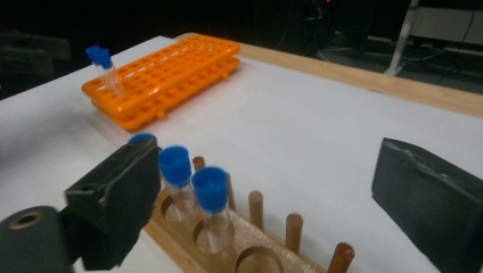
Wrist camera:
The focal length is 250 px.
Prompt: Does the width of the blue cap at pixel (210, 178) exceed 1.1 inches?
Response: Nope

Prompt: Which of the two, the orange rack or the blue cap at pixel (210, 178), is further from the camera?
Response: That would be the orange rack.

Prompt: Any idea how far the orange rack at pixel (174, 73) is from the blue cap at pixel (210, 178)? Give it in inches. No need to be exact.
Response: Around 12 inches, point to point.

